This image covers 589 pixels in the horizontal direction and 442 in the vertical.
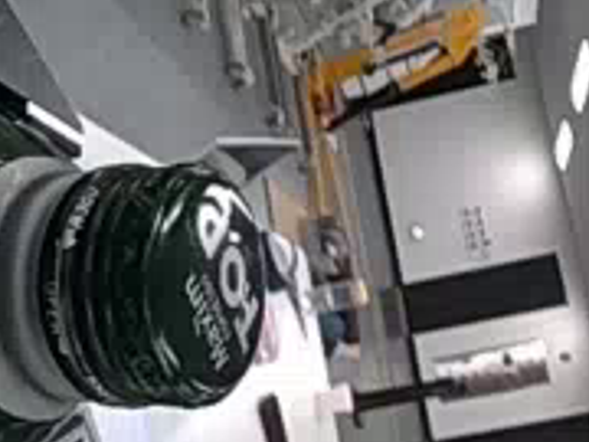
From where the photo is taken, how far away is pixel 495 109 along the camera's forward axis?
832.0 cm

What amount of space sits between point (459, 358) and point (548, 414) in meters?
1.187

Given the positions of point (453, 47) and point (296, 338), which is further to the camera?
point (453, 47)

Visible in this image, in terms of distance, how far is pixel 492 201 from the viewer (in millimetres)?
8149

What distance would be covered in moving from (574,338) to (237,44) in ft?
18.209

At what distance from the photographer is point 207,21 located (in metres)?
3.730

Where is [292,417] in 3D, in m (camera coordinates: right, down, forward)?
(-0.002, 0.400, 1.429)

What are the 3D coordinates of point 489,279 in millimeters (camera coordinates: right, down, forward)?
(2263, 682, 8037)

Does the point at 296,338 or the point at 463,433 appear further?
the point at 463,433

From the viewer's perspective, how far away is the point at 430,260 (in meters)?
8.190

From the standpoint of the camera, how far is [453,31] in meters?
5.773

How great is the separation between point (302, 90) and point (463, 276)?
10.806ft

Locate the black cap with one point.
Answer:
(161, 286)

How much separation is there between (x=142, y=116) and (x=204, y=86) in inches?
32.71

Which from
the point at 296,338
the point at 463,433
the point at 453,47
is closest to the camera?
the point at 296,338

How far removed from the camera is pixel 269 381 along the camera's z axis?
4.426ft

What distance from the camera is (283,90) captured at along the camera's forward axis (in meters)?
5.329

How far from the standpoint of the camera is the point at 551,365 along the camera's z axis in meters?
7.755
